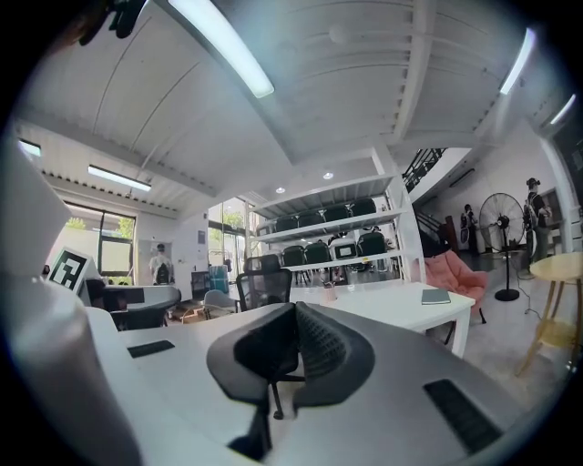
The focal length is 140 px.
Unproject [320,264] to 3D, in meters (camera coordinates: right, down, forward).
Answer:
(0.290, 0.315, 1.517)

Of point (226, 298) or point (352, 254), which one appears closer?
point (352, 254)

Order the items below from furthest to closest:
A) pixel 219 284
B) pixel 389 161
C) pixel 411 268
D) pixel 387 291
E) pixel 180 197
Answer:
pixel 219 284 > pixel 180 197 > pixel 389 161 > pixel 411 268 > pixel 387 291

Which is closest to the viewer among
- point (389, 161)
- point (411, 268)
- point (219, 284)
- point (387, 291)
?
point (387, 291)

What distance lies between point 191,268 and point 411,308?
16.498 ft

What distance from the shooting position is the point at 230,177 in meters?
2.720

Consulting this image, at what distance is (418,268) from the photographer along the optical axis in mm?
1508

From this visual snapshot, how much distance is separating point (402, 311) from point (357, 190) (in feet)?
5.256

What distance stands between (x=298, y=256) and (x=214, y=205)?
2754mm

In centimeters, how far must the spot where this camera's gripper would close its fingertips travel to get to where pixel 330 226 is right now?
150.1

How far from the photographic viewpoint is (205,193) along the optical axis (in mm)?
2836

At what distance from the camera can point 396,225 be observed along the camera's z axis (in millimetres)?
1722

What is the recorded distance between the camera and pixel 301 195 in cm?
170.9

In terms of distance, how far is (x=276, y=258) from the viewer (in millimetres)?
1346

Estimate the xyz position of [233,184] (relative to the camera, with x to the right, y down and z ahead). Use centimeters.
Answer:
(-137.5, -118.3, 287.5)

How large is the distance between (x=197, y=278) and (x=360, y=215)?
4.799m

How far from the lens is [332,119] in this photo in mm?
1683

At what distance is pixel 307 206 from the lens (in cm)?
214.2

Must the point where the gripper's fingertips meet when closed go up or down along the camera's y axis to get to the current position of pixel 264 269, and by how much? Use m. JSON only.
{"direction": "down", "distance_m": 0.278}

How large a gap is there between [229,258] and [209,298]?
4.196 m

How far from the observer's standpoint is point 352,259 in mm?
1410

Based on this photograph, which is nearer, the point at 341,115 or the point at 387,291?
the point at 387,291

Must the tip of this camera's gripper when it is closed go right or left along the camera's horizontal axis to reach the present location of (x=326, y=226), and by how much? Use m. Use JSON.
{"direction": "right", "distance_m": 0.375}

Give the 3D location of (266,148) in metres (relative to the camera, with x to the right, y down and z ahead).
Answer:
(-0.482, -1.520, 2.134)

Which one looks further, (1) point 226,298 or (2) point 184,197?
(2) point 184,197

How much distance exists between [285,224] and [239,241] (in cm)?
524.4

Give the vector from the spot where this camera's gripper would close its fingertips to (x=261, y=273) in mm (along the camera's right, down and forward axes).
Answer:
(-312, 313, 1209)
